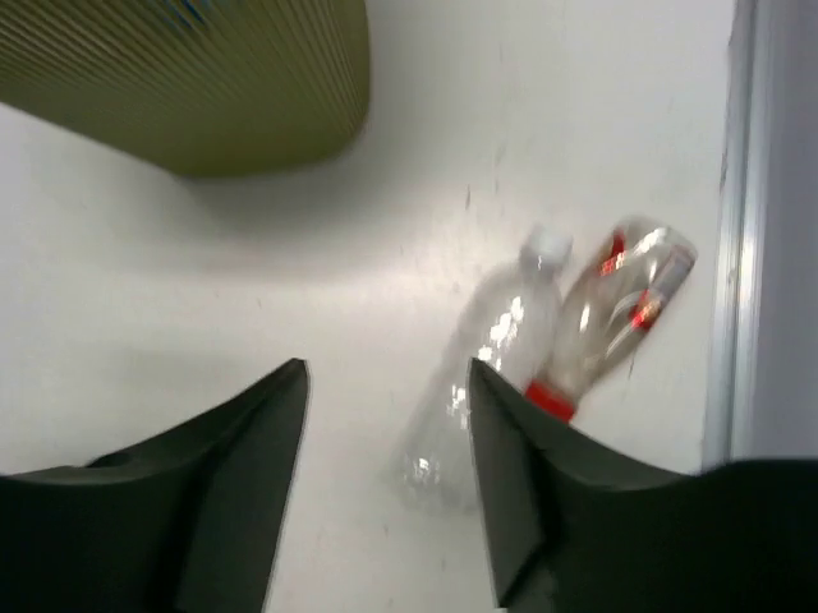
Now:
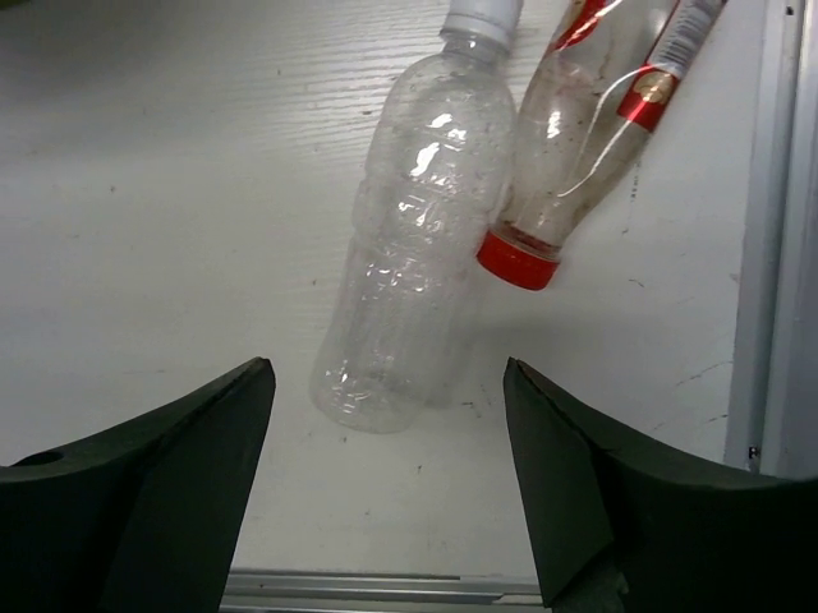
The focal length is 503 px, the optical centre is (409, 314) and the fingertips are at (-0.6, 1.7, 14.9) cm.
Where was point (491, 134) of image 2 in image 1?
[541, 317]
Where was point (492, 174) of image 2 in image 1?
[539, 342]
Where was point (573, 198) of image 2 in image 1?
[592, 367]
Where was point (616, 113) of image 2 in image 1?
[626, 315]
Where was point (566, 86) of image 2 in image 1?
[595, 297]
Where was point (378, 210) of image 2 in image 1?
[459, 350]
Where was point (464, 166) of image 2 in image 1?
[521, 333]
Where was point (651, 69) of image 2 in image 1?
[649, 293]
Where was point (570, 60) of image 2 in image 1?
[598, 283]
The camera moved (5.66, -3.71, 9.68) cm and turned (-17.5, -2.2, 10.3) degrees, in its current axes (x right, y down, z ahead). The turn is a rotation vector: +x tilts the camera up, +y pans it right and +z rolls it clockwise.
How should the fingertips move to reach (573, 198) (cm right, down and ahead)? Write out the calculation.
In image 1: (592, 367)
Lens distortion: small
With the camera's turn undone = (592, 367) rotated by (17.5, 2.2, -10.3) degrees = (612, 175)
Disparity in x = 612 − 573 = 39 px
Pixels from centre = 612 − 409 = 203 px
Depth = (focal length × move right − pixels from centre × move ahead) / disparity = (503 × 5.66 − 203 × 9.68) / 39 = (2846.98 − 1965.04) / 39 = 881.94 / 39 = 22.6 cm
Right of the camera = (x − centre x) × depth / focal length = (573 − 409) × 22.6 / 503 = 7.4 cm
Down from the camera = (y − centre y) × depth / focal length = (198 − 314) × 22.6 / 503 = -5.2 cm
Offset = (right, down, depth) − fingertips = (7.4, -5.2, 22.6) − (-0.6, 1.7, 14.9) = (8.0, -6.9, 7.7) cm
If I closed now, would that point be between the fingertips? no
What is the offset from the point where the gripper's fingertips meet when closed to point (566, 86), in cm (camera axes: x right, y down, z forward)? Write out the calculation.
In image 1: (595, 297)
Lens distortion: small
With the camera's turn undone = (595, 297) rotated by (17.5, 2.2, -10.3) degrees = (610, 97)
Disparity in x = 610 − 566 = 44 px
Pixels from centre = 610 − 409 = 201 px
Depth = (focal length × move right − pixels from centre × move ahead) / disparity = (503 × 5.66 − 201 × 9.68) / 44 = (2846.98 − 1945.68) / 44 = 901.3 / 44 = 20.5 cm
Right of the camera = (x − centre x) × depth / focal length = (566 − 409) × 20.5 / 503 = 6.4 cm
Down from the camera = (y − centre y) × depth / focal length = (86 − 314) × 20.5 / 503 = -9.3 cm
Offset = (right, down, depth) − fingertips = (6.4, -9.3, 20.5) − (-0.6, 1.7, 14.9) = (7.0, -11.0, 5.6) cm
If I closed now, would that point be between the fingertips? no
